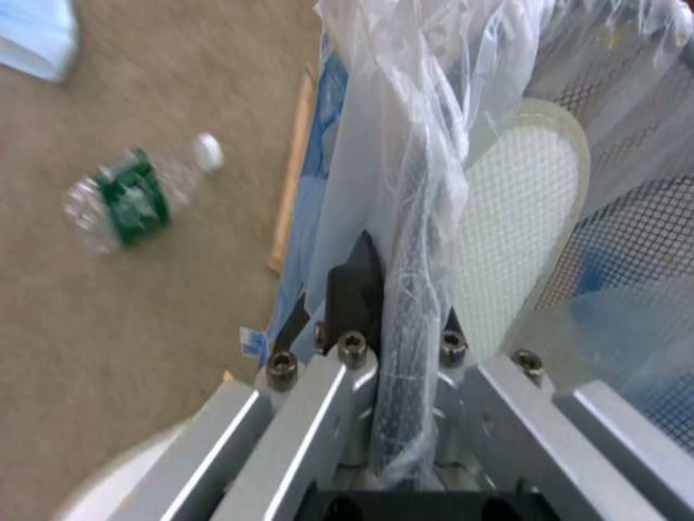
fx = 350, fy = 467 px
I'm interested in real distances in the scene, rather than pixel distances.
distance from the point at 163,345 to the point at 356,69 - 13 inches
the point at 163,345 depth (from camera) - 15 inches
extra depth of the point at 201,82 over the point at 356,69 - 13 inches
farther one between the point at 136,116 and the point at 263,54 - the point at 263,54
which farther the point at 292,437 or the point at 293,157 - the point at 293,157
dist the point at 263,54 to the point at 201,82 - 4 inches
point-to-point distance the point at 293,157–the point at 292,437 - 18 inches
